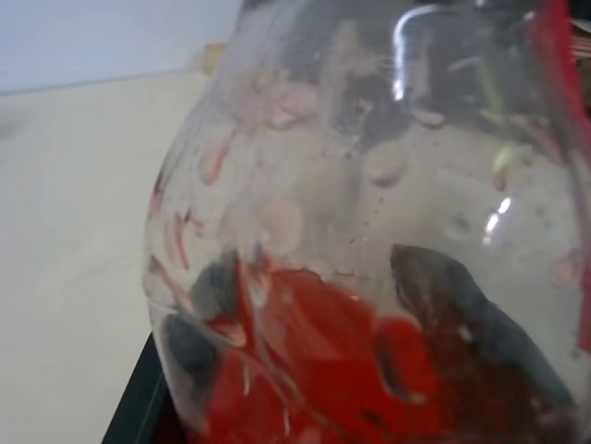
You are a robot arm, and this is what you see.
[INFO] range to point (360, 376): 0.09 m
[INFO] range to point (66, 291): 0.24 m
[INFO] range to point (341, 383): 0.09 m
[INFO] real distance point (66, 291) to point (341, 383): 0.22 m
